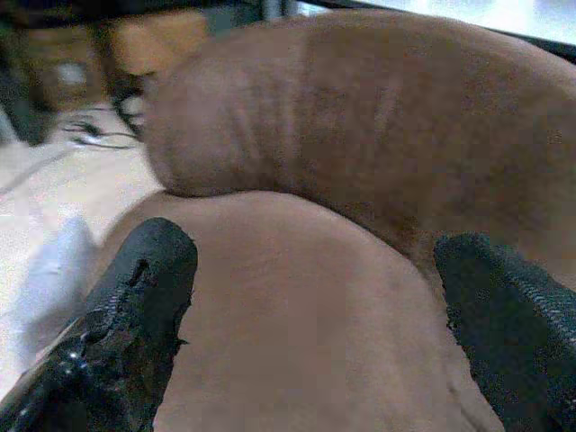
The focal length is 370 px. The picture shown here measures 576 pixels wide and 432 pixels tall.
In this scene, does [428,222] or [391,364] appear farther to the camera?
[428,222]

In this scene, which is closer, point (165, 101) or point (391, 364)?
point (391, 364)

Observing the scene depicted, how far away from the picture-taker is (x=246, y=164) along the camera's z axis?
787mm

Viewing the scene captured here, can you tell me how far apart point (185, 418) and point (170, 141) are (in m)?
0.49

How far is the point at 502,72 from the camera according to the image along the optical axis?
0.54 meters

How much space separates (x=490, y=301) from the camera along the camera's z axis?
0.266 feet

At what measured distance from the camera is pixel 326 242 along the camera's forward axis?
680 millimetres

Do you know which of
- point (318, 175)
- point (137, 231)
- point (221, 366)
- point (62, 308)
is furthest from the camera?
point (318, 175)

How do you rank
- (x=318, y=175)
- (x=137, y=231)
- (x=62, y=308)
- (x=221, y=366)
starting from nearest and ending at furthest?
(x=137, y=231)
(x=221, y=366)
(x=62, y=308)
(x=318, y=175)

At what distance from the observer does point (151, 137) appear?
0.73 meters

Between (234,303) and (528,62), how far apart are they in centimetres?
56.4

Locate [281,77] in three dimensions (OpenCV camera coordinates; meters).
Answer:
(-0.012, -0.268, 0.719)

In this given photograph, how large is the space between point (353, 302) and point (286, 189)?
0.33 m

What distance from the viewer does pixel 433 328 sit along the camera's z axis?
0.56 metres

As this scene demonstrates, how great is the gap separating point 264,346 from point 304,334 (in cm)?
6.1

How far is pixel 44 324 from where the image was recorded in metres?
0.58

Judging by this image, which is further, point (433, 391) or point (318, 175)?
point (318, 175)

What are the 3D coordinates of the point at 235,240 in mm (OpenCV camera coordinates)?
(-94, 49, 658)

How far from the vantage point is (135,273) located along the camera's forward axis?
73 millimetres

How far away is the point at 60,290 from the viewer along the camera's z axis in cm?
60.9

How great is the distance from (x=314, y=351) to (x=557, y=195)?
0.36 metres

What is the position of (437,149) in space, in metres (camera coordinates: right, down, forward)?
(0.244, -0.103, 0.589)

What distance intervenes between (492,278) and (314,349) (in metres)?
0.46
